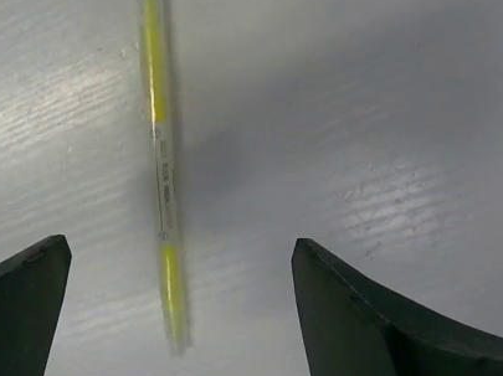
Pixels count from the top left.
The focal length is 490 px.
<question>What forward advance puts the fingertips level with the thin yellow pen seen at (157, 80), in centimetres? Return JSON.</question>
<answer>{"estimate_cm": 6.4}</answer>
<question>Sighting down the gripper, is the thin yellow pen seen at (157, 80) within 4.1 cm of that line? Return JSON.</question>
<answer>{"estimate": true}</answer>
